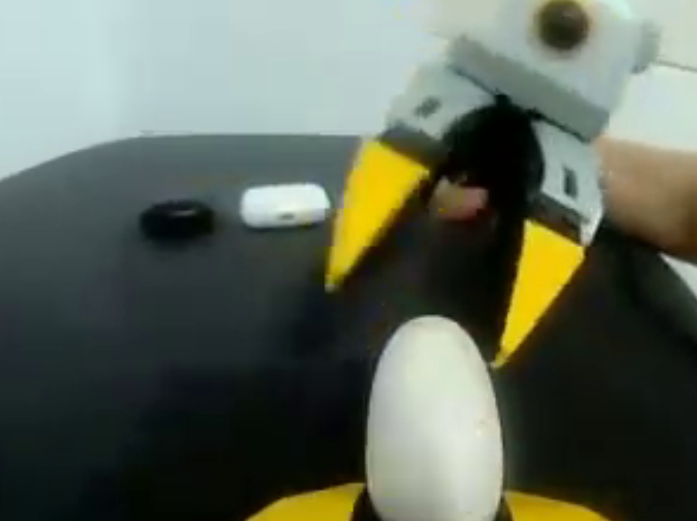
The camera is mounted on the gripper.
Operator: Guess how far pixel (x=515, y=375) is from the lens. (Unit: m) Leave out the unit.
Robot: 0.175
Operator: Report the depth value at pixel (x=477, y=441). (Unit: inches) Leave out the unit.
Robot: 3.4
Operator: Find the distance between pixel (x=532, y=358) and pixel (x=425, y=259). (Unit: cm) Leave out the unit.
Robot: 10.2
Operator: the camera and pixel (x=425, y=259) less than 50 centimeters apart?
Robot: Yep.
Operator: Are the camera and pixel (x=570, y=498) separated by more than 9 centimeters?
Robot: Yep.
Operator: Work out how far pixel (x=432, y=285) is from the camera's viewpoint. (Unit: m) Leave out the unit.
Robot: 0.245
